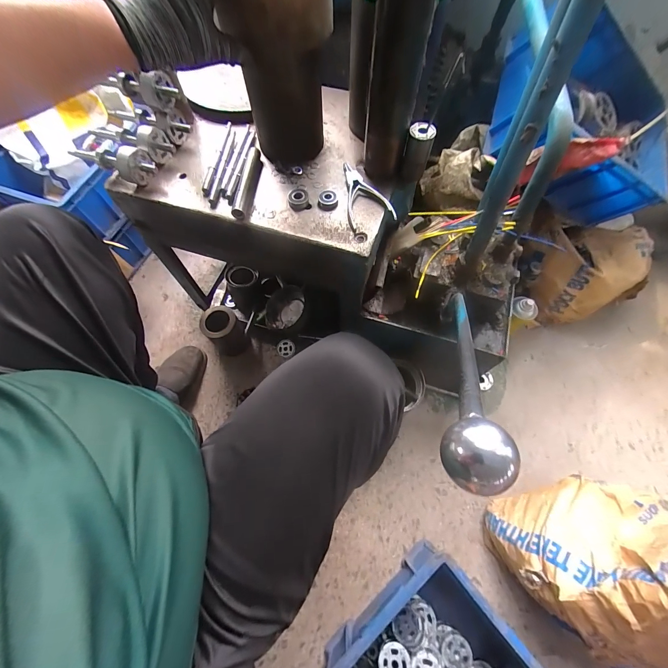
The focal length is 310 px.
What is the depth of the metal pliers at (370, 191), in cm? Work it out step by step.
Edge pixels: (344, 162), (396, 220)
Actual span across the view ~ 12.4 cm
Span in pixels = sqrt((396 - 344)**2 + (220 - 162)**2) = 78 px
Depth = focal length * actual span / span in pixels = 310 * 12.4 / 78 = 49.3 cm
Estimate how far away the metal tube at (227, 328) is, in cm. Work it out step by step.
Edge pixels: (206, 309), (243, 352)
Actual span across the view ~ 14.8 cm
Span in pixels = sqrt((243 - 206)**2 + (352 - 309)**2) = 57 px
Depth = focal length * actual span / span in pixels = 310 * 14.8 / 57 = 80.5 cm
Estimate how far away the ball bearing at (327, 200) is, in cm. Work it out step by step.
Edge pixels: (327, 189), (327, 211)
Actual span across the view ~ 3.5 cm
Span in pixels = 211 - 189 = 22 px
Depth = focal length * actual span / span in pixels = 310 * 3.5 / 22 = 49.3 cm
